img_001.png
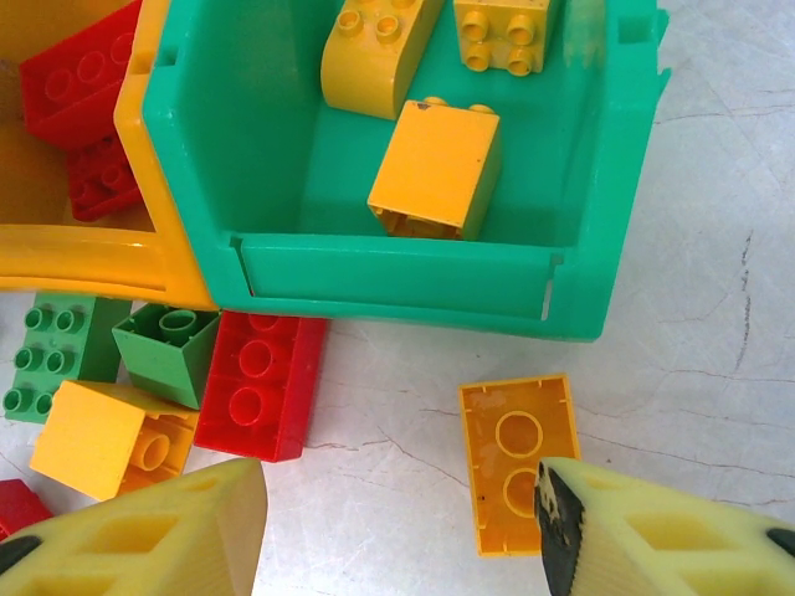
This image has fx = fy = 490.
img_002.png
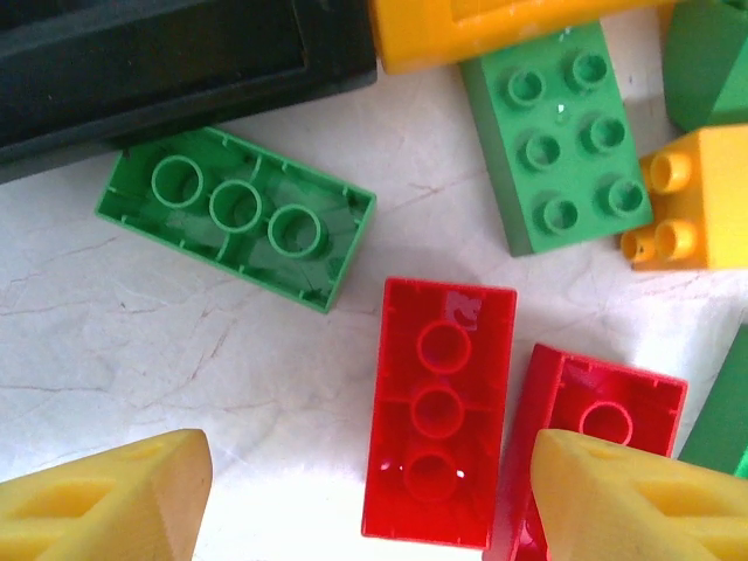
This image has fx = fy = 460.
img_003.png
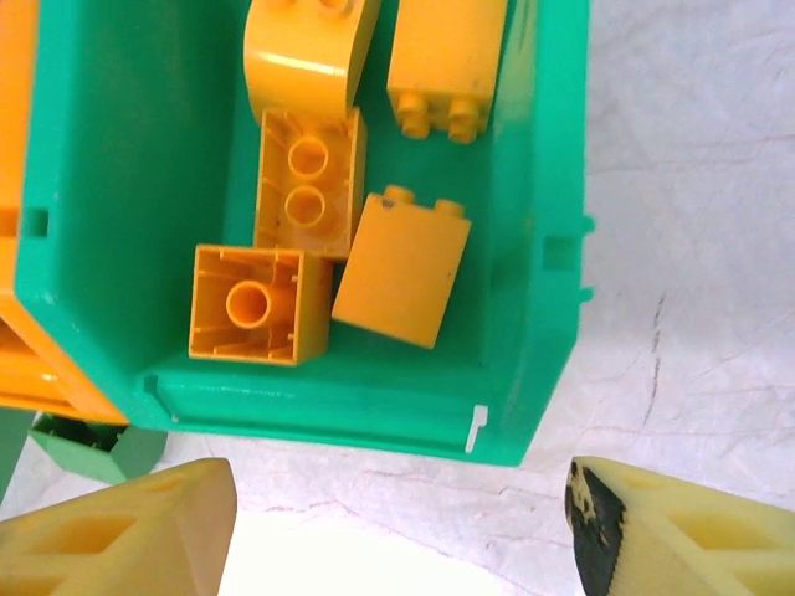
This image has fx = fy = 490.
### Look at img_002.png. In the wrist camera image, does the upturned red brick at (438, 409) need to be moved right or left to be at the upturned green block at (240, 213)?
left

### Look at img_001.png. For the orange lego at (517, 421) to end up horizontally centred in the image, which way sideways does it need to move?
left

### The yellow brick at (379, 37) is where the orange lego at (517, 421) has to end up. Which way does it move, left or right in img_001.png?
left

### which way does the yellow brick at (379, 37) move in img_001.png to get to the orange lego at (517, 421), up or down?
down

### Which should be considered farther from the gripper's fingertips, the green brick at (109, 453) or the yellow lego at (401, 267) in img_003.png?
the green brick

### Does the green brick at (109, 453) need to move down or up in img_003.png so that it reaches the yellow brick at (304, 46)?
up

